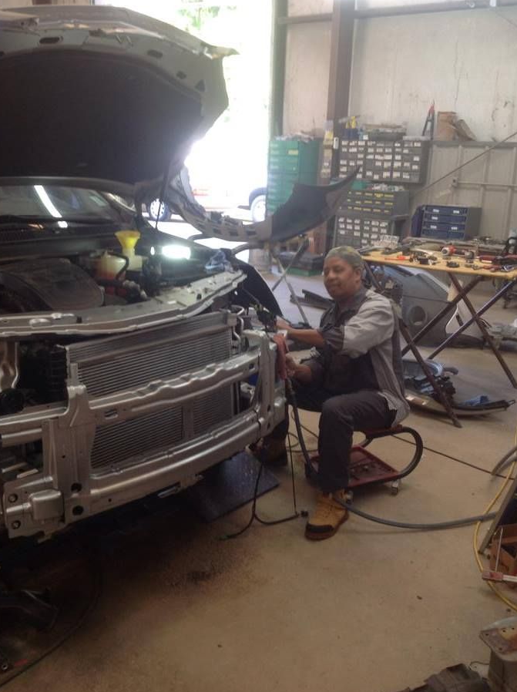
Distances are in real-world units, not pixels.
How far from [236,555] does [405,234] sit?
606 centimetres

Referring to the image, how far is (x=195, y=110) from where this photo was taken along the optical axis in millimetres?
2812

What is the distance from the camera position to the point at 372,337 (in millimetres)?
2810

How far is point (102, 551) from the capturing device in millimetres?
2562

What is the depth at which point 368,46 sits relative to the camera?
8221mm

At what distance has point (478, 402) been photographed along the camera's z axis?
400 centimetres

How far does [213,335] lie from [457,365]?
3058 millimetres

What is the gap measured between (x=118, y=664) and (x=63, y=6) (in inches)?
88.2

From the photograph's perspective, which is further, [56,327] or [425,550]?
[425,550]

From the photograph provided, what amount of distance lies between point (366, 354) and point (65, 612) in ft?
5.39

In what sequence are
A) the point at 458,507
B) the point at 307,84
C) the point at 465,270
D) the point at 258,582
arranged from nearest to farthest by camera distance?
1. the point at 258,582
2. the point at 458,507
3. the point at 465,270
4. the point at 307,84

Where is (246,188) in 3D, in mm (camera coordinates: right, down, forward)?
(-264, -3369, 13489)

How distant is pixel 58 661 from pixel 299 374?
1554 mm

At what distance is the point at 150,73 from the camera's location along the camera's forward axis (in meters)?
2.45

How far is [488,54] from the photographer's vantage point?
24.1 feet

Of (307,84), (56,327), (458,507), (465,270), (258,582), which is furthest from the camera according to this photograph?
(307,84)

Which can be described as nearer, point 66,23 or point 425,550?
point 66,23

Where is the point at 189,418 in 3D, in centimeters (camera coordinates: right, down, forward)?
(-25, 26, 229)

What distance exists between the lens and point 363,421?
2.82 m

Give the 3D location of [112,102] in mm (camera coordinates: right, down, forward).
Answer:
(-614, -1025, 2653)

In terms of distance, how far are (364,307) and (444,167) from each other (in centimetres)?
538

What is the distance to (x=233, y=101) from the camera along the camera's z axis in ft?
41.7
